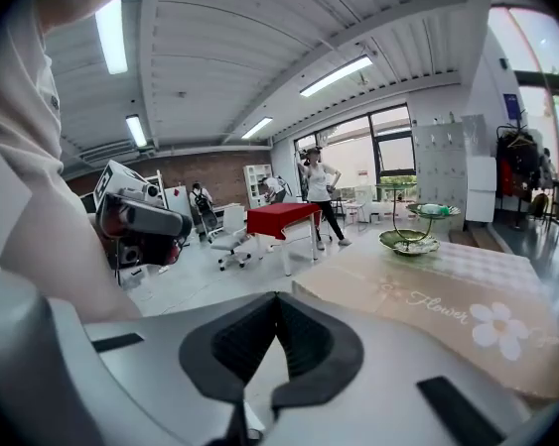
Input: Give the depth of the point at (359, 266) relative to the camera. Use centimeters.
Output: Its depth is about 49.6 cm.
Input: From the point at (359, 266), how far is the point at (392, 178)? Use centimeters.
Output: Looks like 358.4 cm.
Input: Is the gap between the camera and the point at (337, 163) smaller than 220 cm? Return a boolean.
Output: False
